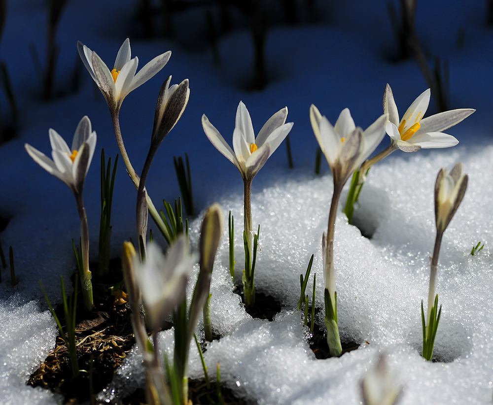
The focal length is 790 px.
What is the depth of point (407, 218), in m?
0.44
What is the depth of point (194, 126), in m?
0.53
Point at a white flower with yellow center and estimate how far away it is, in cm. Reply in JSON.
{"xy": [119, 71], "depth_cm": 36.5}
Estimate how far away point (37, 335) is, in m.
0.37
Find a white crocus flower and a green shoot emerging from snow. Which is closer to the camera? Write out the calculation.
White crocus flower: at (163, 280), depth ≈ 27.9 cm
Green shoot emerging from snow: at (106, 211), depth ≈ 39.2 cm
Depths: 27.9 < 39.2
Closer: white crocus flower
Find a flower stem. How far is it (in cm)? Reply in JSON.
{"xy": [331, 279], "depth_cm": 33.9}
